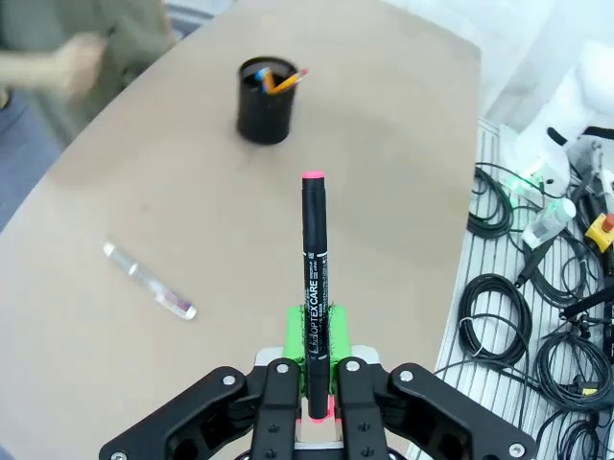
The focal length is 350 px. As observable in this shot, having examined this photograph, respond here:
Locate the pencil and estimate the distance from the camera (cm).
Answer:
(285, 82), 39.5 cm

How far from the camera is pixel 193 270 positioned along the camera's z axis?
38.4cm

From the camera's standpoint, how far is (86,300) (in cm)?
34.4

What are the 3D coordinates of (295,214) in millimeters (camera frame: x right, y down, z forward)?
(-14, -25, 438)

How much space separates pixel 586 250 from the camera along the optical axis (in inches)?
27.10

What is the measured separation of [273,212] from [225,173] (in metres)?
0.086

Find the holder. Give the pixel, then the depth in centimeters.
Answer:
(265,101), 40.3 centimeters

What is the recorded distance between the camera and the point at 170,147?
0.456m

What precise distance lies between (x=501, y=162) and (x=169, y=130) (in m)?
0.745

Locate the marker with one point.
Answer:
(314, 258)

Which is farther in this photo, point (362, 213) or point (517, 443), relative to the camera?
point (362, 213)

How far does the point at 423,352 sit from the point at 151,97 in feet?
1.780

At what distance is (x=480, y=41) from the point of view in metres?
1.472

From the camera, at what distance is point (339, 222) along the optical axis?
44.2cm

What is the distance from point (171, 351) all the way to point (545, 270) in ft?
2.440

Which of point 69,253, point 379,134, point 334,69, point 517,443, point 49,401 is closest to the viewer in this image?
point 517,443

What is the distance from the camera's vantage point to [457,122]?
1.920 ft

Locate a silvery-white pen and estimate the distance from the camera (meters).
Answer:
[150,281], 0.363 meters

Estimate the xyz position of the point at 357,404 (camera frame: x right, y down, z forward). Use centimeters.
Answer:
(1.5, 5.1, 9.5)

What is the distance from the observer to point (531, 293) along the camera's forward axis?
61.5 centimetres
